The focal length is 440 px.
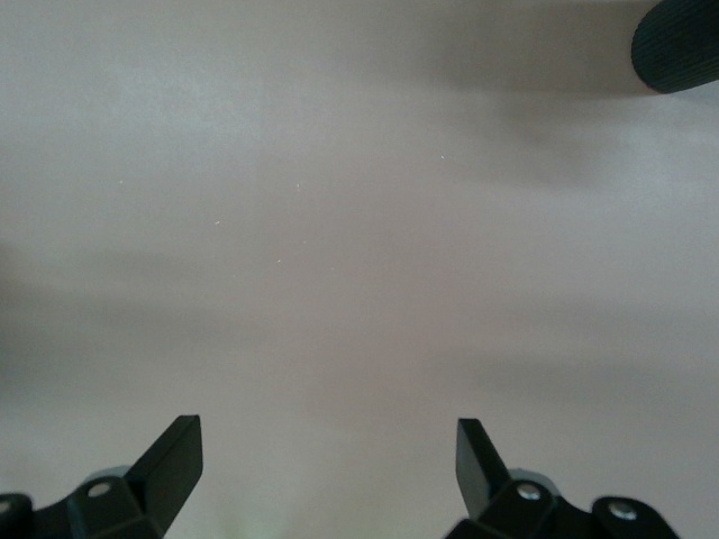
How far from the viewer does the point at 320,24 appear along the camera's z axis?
0.486 meters

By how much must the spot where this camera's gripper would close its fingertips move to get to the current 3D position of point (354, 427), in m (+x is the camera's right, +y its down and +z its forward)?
(0.000, 0.149, 0.416)

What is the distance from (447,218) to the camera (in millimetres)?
517

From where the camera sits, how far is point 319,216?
0.528m

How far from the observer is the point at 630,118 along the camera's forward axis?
48.1 centimetres

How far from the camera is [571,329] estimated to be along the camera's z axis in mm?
532

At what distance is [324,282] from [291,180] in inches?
5.14

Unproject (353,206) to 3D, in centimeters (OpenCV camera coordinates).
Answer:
(-1.1, -7.8, 52.3)

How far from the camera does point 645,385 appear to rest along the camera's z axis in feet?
1.765

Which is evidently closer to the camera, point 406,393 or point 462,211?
point 462,211

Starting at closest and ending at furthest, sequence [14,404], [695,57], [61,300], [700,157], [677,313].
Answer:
[695,57] → [700,157] → [677,313] → [61,300] → [14,404]

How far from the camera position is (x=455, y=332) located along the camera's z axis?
544 mm

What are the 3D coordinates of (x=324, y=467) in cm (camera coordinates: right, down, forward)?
(-5.3, 27.0, 59.5)

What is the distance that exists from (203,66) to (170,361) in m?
0.375

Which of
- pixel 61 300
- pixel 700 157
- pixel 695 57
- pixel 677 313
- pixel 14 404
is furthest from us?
pixel 14 404

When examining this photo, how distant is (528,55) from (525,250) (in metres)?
0.218

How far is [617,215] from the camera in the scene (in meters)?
0.502

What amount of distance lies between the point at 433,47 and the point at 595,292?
34.4 cm

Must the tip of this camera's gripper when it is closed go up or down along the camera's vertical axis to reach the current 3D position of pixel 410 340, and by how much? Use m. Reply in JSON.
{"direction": "down", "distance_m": 0.028}

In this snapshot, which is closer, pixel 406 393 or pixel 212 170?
pixel 212 170

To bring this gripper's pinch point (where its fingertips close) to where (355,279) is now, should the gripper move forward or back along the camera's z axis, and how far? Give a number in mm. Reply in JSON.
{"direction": "forward", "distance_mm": 376}

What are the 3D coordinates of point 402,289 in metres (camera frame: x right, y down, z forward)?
(0.050, 0.022, 0.538)

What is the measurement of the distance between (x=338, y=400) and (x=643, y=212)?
43.5cm

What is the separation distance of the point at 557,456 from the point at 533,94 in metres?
0.453

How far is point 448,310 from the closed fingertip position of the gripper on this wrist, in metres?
0.393

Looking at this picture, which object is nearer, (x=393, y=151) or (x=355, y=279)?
(x=393, y=151)

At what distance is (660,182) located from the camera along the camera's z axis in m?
0.492
